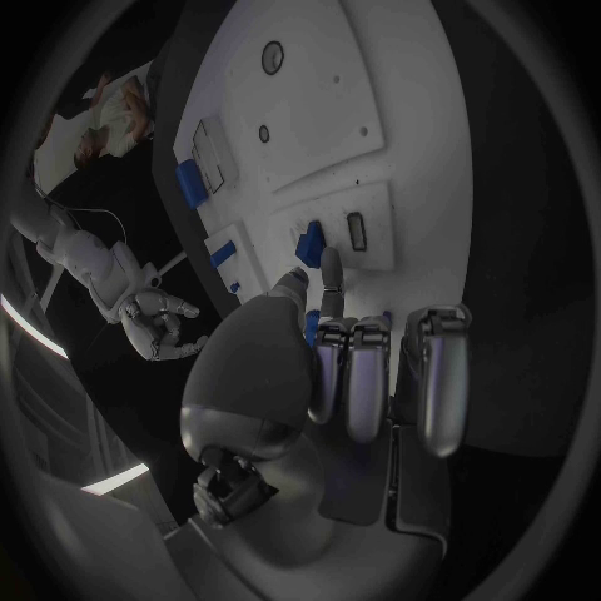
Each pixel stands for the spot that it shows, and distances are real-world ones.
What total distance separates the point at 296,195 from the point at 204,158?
0.429 feet

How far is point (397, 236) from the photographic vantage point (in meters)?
0.10

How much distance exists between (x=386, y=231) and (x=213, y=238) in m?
0.27

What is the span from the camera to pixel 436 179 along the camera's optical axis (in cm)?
7.1

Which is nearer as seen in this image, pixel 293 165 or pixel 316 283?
pixel 293 165

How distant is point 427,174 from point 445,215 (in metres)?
0.02

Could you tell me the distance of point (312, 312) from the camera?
20.8 centimetres

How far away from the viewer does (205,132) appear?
0.13 m

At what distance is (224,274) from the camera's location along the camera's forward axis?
303 mm

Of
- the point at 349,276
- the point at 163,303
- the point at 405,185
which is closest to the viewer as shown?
the point at 405,185

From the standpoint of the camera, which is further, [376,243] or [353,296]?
[353,296]

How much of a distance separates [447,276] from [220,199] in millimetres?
271

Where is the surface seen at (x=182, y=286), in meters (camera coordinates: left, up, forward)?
(0.907, 0.090, 1.083)

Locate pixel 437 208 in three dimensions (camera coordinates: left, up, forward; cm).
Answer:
(-8.3, 4.5, 7.8)

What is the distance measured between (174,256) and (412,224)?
4.673ft

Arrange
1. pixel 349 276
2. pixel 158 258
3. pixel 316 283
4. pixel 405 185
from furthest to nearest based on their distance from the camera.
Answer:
pixel 158 258
pixel 316 283
pixel 349 276
pixel 405 185

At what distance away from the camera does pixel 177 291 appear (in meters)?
1.06

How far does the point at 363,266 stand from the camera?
12.6 centimetres

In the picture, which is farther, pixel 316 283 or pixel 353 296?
pixel 316 283

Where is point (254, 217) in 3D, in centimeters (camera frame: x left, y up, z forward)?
(5.7, 8.0, 18.9)

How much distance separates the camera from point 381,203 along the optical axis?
0.304 feet

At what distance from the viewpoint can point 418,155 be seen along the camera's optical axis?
70 millimetres

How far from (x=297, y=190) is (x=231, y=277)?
20.5 centimetres
